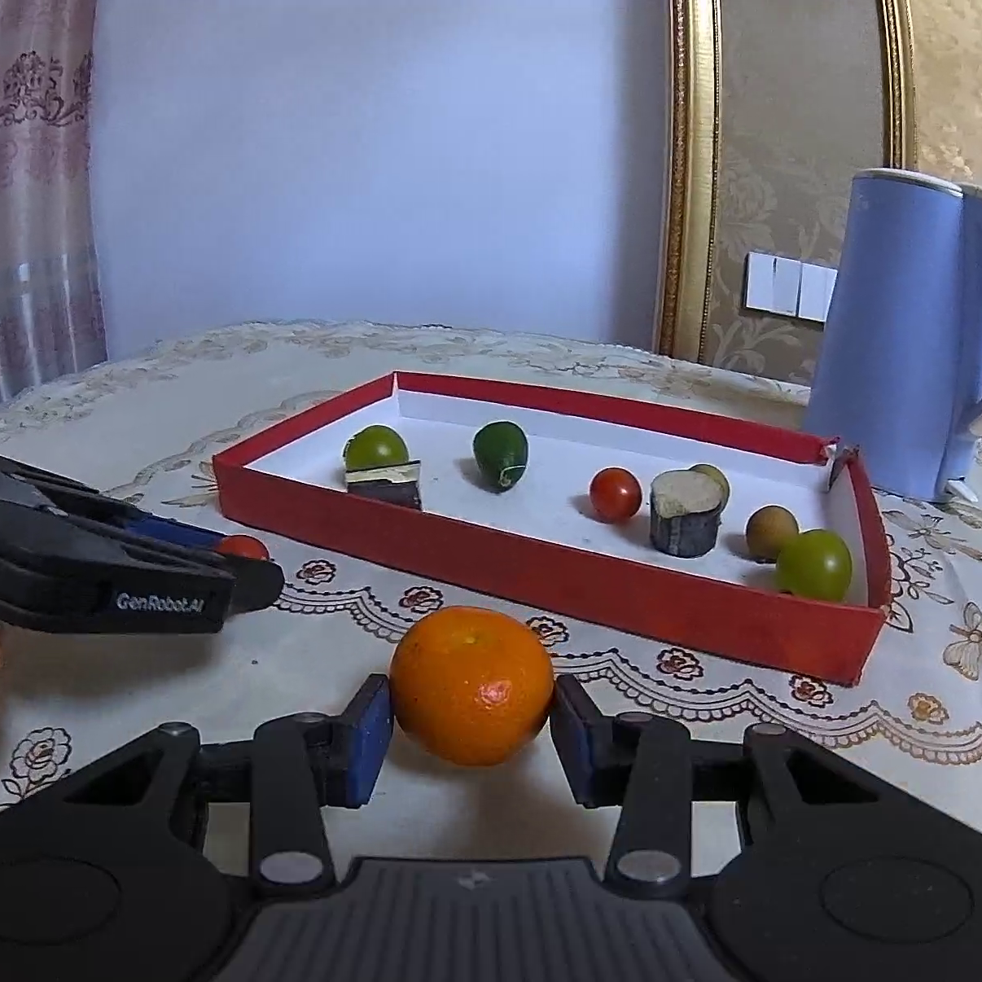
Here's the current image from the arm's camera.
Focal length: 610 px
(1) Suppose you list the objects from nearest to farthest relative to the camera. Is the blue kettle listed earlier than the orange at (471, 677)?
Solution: no
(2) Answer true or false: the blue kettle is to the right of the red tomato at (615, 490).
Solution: true
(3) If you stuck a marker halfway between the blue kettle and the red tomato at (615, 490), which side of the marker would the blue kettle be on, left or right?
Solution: right
